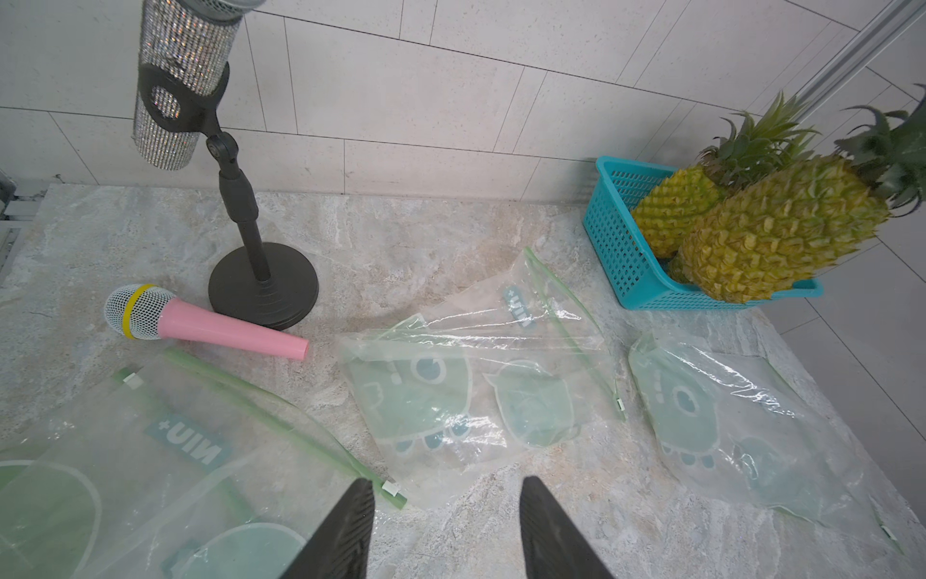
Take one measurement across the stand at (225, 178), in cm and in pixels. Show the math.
Real size ≈ 20.8 cm
Opposite edges: (197, 94), (277, 329)
Apparent size = sqrt((277 - 197)^2 + (329 - 94)^2) = 248 px
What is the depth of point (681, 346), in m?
0.51
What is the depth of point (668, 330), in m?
0.52
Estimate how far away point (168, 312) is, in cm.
29.8
